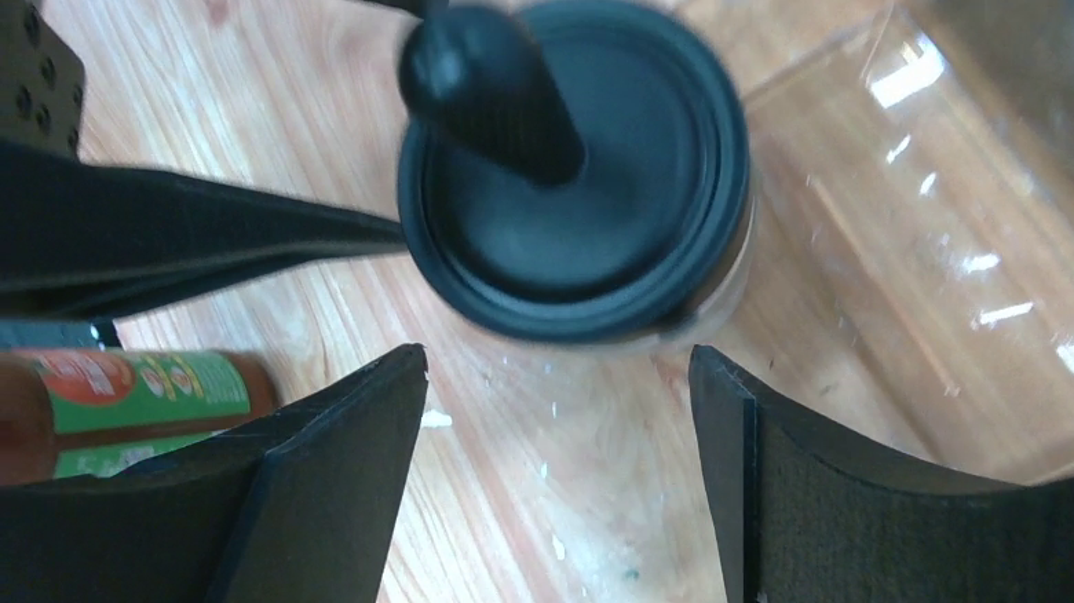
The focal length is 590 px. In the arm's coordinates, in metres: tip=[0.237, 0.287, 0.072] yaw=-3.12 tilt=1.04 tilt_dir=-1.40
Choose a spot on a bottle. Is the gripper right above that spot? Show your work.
Bottle: at (103, 409)
Where the gripper would land: (601, 365)
Offset right in the image: about -0.132 m
Offset up in the image: about -0.014 m
Image right, in the arm's axes = (cos(yaw), sin(yaw)) = (cos(-3.12), sin(-3.12)) = (-1.000, -0.022)
Image up, in the arm's axes = (-sin(yaw), cos(yaw)) = (0.022, -1.000)
Move = offset right * image right + offset up * image up = -0.132 * (-1.000, -0.022) + (-0.014) * (0.022, -1.000) = (0.132, 0.017) m
Goal = tip + move = (0.237, 0.287) + (0.132, 0.017) = (0.369, 0.304) m
Length of the move = sqrt(0.132^2 + 0.017^2) = 0.133 m
Lined up (within 0.02 m)? 0.133 >= 0.02, so no
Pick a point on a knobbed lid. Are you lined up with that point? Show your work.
Knobbed lid: at (569, 258)
Where the gripper would land: (601, 365)
Offset right in the image: about 0.018 m, ignoring height (the point only appears left of the landing spot because of the viewpoint)
Offset up in the image: about 0.015 m
Image right, in the arm's axes = (cos(yaw), sin(yaw)) = (cos(-3.12), sin(-3.12)) = (-1.000, -0.022)
Image up, in the arm's axes = (-sin(yaw), cos(yaw)) = (0.022, -1.000)
Move = offset right * image right + offset up * image up = 0.018 * (-1.000, -0.022) + 0.015 * (0.022, -1.000) = (-0.018, -0.015) m
Goal = tip + move = (0.237, 0.287) + (-0.018, -0.015) = (0.219, 0.272) m
Length of the move = sqrt((-0.018)^2 + (-0.015)^2) = 0.023 m
Lined up (within 0.02 m)? 0.023 >= 0.02, so no
